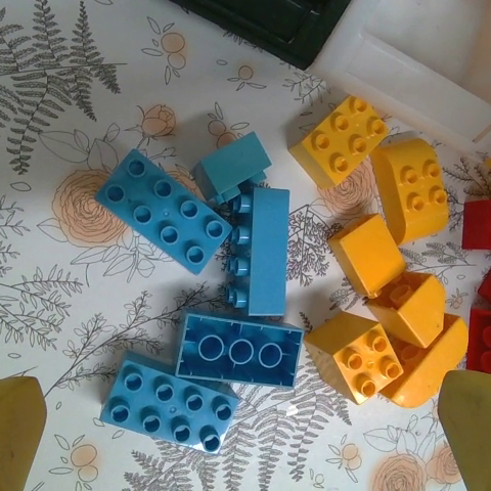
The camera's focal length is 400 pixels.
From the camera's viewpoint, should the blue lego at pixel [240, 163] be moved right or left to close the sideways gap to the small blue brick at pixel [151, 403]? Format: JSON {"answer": "left"}
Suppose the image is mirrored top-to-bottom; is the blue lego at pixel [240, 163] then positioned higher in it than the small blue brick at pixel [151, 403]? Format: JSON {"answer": "no"}
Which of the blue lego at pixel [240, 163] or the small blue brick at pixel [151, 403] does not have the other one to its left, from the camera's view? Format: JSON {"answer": "the small blue brick"}
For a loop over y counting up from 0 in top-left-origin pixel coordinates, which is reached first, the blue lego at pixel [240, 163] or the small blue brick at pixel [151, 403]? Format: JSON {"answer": "the blue lego"}
